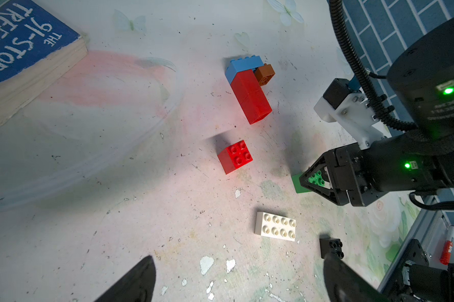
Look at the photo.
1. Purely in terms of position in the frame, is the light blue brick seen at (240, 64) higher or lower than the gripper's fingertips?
higher
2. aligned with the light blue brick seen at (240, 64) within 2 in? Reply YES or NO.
NO
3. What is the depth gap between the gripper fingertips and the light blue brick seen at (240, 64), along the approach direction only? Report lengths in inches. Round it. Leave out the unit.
10
